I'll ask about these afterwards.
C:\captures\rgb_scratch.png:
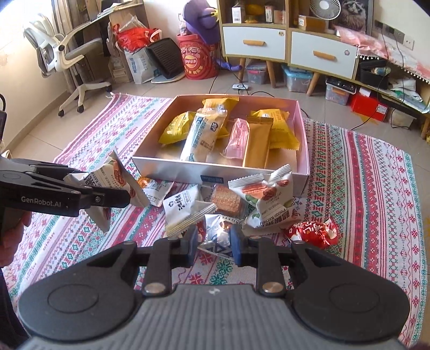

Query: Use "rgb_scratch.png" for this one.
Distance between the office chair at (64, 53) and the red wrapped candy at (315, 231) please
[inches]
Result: Around 69.5 inches.
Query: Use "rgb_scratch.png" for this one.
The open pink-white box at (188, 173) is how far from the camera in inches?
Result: Estimated at 10.9 inches.
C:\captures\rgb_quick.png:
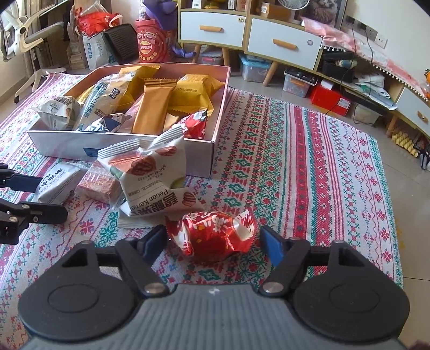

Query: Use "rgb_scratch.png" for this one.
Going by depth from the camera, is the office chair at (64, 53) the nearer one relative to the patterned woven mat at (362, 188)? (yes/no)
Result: No
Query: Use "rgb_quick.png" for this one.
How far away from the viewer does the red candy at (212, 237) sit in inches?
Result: Depth: 5.2 inches.
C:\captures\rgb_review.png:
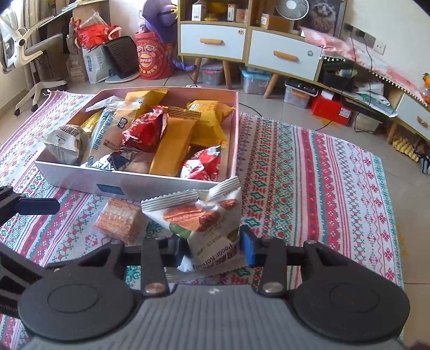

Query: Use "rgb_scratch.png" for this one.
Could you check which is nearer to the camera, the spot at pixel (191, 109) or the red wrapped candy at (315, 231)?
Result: The closer one is the red wrapped candy at (315, 231).
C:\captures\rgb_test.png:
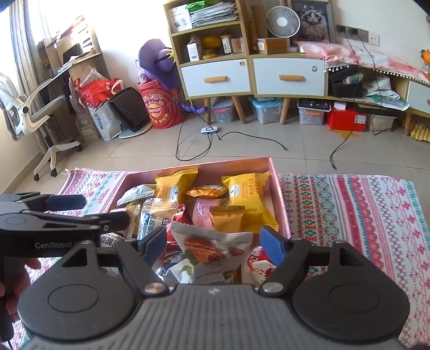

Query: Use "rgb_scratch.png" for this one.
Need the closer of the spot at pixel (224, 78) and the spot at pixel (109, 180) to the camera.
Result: The spot at pixel (109, 180) is closer.
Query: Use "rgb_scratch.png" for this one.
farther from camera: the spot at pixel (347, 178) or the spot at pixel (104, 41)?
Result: That would be the spot at pixel (104, 41).
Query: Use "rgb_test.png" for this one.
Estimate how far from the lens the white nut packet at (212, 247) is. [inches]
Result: About 6.4 inches.
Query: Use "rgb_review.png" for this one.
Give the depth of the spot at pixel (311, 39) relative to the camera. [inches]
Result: Maybe 27.8 inches.
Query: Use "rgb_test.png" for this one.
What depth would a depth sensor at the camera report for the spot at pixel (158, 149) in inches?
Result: Its depth is about 44.4 inches.
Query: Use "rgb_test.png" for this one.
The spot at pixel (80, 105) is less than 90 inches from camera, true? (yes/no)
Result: Yes
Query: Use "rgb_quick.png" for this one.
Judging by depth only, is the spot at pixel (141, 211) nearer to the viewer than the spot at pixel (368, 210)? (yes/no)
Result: Yes
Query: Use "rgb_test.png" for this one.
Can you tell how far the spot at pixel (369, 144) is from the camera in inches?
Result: 32.2 inches or so.
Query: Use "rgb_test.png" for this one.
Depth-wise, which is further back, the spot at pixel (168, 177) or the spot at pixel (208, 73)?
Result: The spot at pixel (208, 73) is more distant.
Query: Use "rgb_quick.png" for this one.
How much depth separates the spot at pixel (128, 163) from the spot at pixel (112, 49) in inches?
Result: 34.8 inches.
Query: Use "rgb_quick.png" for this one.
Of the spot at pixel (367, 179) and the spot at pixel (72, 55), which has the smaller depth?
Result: The spot at pixel (367, 179) is nearer.
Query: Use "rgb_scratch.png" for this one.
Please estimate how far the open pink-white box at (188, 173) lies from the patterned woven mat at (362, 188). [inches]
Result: Straight line: 10.8 inches.
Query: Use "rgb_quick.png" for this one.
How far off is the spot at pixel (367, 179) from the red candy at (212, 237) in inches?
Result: About 9.3 inches apart.
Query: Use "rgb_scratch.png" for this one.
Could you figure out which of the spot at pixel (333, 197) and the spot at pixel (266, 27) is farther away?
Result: I'd go with the spot at pixel (266, 27).
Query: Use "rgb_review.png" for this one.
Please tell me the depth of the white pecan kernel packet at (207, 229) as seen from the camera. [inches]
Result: The camera is 4.6 inches from the white pecan kernel packet at (207, 229).
